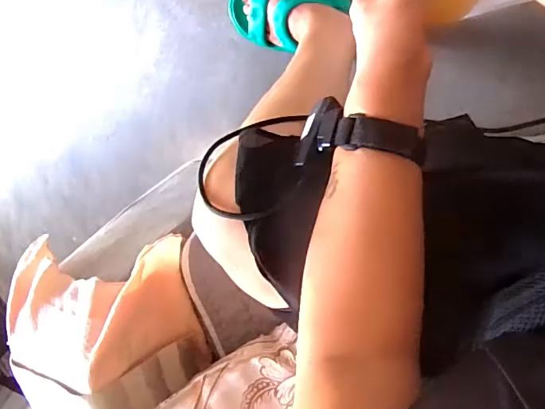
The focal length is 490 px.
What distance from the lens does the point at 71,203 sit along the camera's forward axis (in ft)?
4.574

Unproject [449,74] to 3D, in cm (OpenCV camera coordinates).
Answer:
(28.5, -22.2, 76.0)

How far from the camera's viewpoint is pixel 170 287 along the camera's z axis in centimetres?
57.1

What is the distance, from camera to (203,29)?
3.051 feet

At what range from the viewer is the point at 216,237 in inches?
16.01

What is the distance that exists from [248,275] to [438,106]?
559 mm

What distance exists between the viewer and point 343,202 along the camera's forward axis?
0.355 m

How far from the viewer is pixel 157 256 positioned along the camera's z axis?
54.5cm

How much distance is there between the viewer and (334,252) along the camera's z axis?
1.141 feet

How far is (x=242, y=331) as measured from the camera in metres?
0.583

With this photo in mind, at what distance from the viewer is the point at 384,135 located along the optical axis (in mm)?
351

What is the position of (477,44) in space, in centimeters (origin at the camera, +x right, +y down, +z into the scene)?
(31.4, -26.4, 70.8)

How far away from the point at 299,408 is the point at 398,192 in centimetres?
16.7

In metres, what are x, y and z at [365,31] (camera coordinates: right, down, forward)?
(0.068, -0.140, 0.375)
